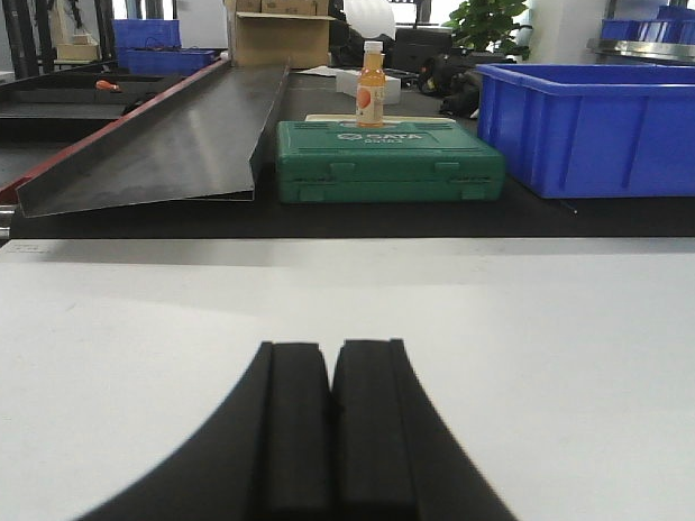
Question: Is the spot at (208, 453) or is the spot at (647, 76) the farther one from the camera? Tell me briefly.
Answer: Farther: the spot at (647, 76)

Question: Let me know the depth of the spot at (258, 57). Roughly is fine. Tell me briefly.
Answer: Roughly 265cm.

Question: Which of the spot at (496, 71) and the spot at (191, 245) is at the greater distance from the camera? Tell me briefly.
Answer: Farther: the spot at (496, 71)

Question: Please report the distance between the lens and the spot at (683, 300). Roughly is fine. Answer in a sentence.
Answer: I'd say 66cm.

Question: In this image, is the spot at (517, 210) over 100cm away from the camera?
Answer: Nope.

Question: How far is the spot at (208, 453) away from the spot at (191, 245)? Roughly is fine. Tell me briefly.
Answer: Just about 71cm.

